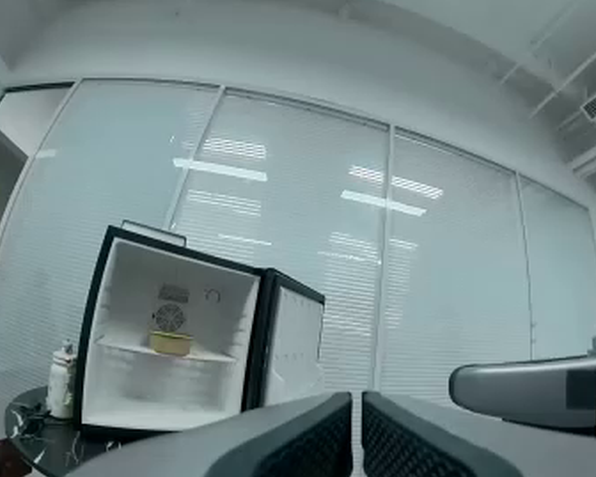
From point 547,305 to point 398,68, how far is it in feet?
6.846

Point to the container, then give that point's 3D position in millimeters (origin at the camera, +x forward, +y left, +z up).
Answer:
[169, 341], at (618, 324, -244)

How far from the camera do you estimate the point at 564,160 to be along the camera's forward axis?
5.924 ft

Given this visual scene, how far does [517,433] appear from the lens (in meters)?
0.047

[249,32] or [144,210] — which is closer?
[144,210]

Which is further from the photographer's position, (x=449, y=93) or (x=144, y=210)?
(x=449, y=93)

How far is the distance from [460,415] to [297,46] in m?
2.204

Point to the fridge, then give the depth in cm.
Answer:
[213, 367], 80.8 cm

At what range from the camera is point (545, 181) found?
5.453 feet

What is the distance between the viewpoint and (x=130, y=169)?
1379 mm

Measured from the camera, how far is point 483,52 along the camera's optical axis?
5.649 feet

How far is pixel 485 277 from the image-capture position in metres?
1.344

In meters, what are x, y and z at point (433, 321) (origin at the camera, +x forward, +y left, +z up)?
(1.233, -0.703, -0.436)

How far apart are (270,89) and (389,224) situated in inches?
43.13

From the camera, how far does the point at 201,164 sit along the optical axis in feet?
4.653

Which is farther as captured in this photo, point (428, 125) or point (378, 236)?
point (428, 125)

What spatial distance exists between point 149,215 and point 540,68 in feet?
10.315

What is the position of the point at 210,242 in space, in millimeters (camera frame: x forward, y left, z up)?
(1292, 422, -13)

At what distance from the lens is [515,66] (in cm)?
166.3
